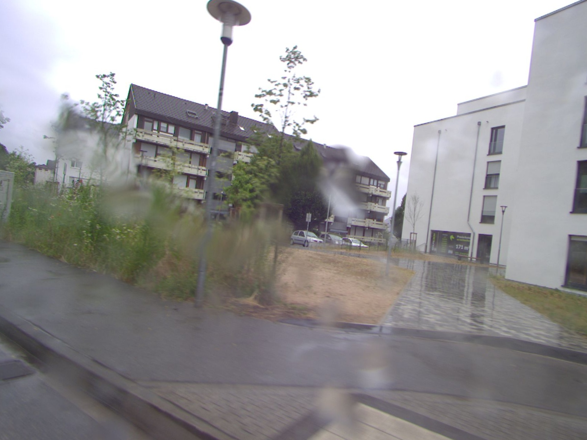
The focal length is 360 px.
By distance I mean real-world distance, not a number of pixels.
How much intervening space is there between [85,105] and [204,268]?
33.6 ft

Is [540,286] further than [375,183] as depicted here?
No

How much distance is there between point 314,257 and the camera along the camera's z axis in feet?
62.2

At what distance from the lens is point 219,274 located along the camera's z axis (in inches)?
254

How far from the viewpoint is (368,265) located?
18.0m

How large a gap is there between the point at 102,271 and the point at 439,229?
110 feet

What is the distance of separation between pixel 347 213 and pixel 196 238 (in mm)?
52983

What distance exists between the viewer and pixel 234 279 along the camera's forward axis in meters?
6.49

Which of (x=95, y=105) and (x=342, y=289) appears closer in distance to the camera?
(x=342, y=289)

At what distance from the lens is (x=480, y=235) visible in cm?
3121

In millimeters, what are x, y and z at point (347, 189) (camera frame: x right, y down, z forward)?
(8946, -4760, 58551)

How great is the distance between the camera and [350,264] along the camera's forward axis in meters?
17.5

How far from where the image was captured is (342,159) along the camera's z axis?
59.8m

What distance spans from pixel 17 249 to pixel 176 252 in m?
4.25

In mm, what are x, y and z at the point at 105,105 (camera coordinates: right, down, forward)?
(-6334, -3722, 12750)

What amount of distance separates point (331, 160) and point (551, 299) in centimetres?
4562

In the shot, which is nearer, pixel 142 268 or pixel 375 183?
pixel 142 268

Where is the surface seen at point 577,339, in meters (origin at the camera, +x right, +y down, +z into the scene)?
(5.24, 2.12, 6.32)

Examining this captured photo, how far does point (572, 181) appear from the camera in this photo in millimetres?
16271

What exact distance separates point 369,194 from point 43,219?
180 feet

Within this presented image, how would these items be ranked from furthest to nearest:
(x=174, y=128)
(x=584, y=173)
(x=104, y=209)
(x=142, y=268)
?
(x=174, y=128)
(x=584, y=173)
(x=104, y=209)
(x=142, y=268)

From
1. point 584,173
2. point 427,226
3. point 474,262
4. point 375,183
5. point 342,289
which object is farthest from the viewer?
point 375,183

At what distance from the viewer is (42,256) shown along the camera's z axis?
769 cm
